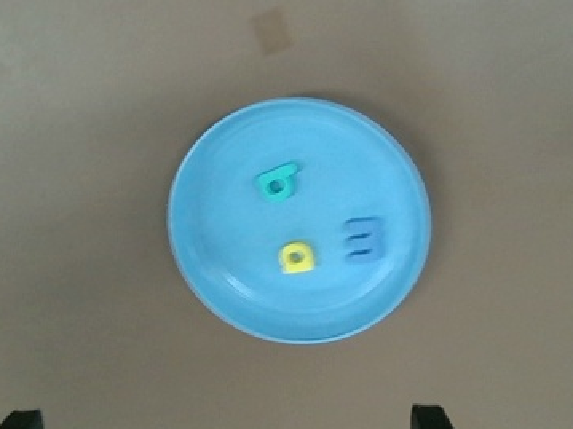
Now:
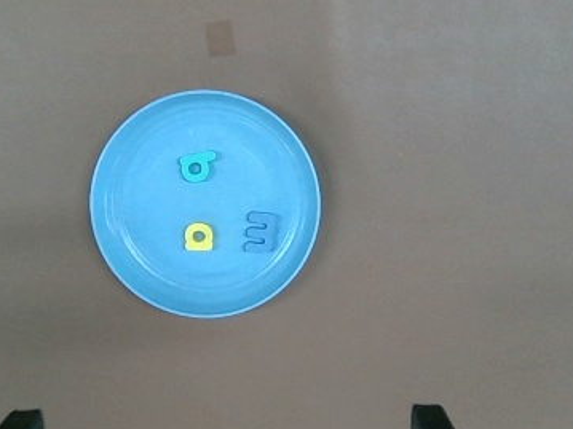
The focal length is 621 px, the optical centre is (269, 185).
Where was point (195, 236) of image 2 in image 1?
[292, 258]
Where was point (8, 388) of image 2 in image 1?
[143, 426]
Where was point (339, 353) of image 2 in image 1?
[478, 351]
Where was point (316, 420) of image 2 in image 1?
[465, 421]
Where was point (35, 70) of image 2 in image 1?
[83, 114]
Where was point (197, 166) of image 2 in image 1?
[278, 183]
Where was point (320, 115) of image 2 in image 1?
[407, 95]
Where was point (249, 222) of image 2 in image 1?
[349, 231]
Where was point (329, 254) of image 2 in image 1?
[448, 249]
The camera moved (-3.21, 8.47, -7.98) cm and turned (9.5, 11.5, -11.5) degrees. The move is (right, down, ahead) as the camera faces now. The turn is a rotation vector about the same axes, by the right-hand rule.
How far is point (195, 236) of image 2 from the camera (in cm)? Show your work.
Same point in image 1: (292, 258)
Lens distortion: small
With the camera's turn undone = (292, 258) rotated by (-9.5, -11.5, 11.5) degrees = (139, 358)
Parallax in y = 358 − 236 = 122 px
Pixels from centre = 358 − 185 = 173 px
Depth = (focal length × move down − pixels from centre × move ahead) ÷ parallax = (621 × 8.47 − 173 × (-7.98)) ÷ 122 = (5259.87 − (-1380.54)) ÷ 122 = 6640.41 ÷ 122 = 54.4 cm
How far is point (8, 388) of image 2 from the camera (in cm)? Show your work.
Same point in image 1: (143, 426)
Lens distortion: small
With the camera's turn undone = (143, 426) rotated by (-9.5, -11.5, 11.5) degrees = (-77, 528)
Parallax in y = 528 − 388 = 140 px
Pixels from centre = 528 − 185 = 343 px
Depth = (focal length × move down − pixels from centre × move ahead) ÷ parallax = (621 × 8.47 − 343 × (-7.98)) ÷ 140 = (5259.87 − (-2737.14)) ÷ 140 = 7997.01 ÷ 140 = 57.1 cm
